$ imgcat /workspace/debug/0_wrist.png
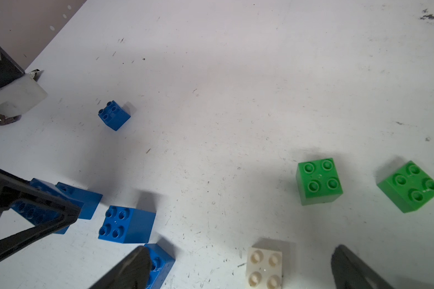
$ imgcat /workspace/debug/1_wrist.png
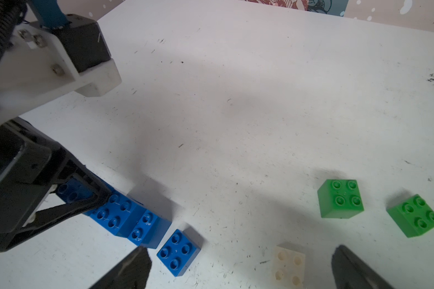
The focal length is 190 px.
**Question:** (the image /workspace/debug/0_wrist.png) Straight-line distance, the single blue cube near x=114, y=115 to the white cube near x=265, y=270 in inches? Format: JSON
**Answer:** {"answer_in": 11.3}

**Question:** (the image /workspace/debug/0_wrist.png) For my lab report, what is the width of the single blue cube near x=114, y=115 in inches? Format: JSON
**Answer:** {"answer_in": 1.5}

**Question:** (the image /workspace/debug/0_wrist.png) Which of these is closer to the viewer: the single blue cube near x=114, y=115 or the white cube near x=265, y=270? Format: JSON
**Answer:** {"answer": "white cube"}

